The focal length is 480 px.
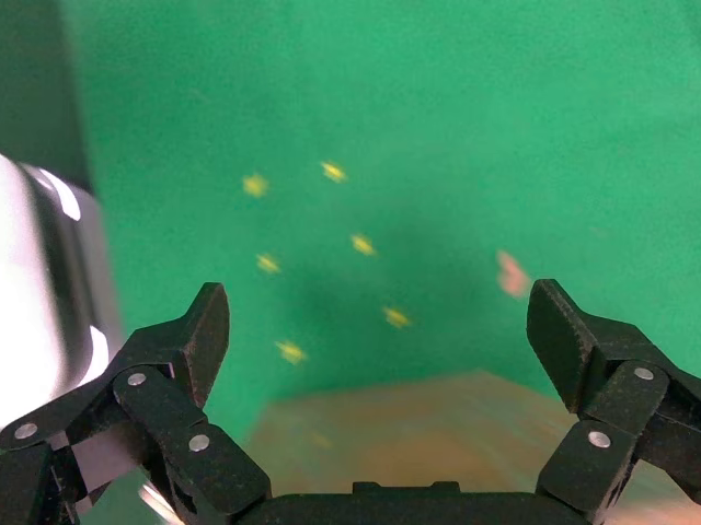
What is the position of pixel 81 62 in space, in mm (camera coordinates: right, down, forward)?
(-225, -168, 398)

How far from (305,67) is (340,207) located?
119 mm

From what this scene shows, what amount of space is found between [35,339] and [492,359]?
1.120ft

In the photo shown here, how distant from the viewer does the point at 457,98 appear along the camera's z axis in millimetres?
386

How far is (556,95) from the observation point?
1.261ft

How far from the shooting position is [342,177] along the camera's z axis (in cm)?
38.4

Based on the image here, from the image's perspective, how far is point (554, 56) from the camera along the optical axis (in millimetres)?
386

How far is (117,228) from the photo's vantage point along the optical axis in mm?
386

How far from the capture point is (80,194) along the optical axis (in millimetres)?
393

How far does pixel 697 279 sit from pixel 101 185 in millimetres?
483

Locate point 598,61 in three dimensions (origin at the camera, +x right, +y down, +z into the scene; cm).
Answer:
(20.0, -16.2, 38.5)

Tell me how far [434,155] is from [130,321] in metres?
0.276

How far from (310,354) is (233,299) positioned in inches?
2.97

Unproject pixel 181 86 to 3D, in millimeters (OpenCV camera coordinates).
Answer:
(-139, -145, 393)

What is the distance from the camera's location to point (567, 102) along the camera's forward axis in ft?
1.259

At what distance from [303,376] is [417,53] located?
0.276 m

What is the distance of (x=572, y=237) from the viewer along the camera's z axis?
1.236 ft

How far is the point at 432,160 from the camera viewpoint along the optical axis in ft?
1.257
